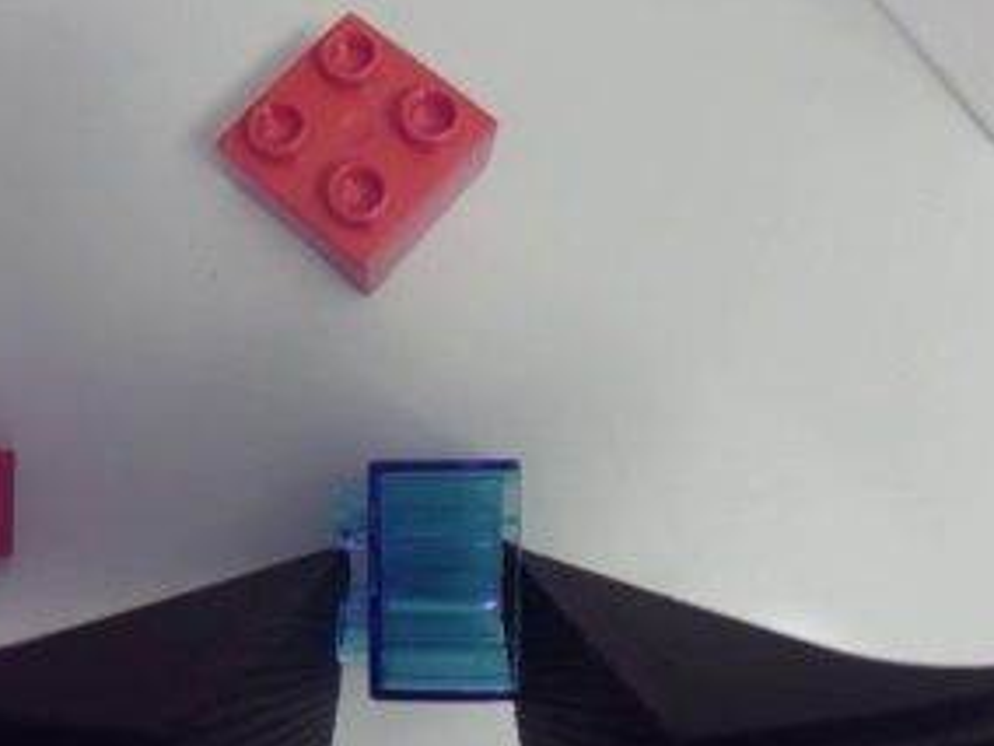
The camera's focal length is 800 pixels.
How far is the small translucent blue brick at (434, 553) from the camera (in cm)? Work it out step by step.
Real size ≈ 3.2 cm
Endpoints: (434, 464), (434, 698)
Size in pixels = 698 - 464 = 234 px
Distance from the camera = focal length · real size / size in pixels = 800 · 3.2 / 234 = 10.9 cm
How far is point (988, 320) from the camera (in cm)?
13.9
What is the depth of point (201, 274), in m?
0.132
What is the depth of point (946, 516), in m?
0.133
